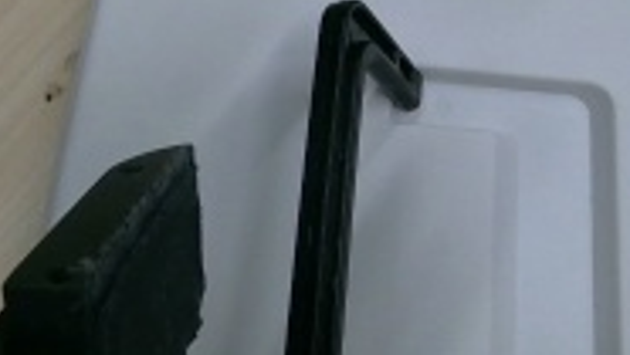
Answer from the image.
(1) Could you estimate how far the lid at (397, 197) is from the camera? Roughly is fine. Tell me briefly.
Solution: Somewhere near 19 cm.
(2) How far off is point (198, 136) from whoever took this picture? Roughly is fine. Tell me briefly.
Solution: Roughly 19 cm.
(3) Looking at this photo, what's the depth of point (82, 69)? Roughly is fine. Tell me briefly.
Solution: I'd say 20 cm.
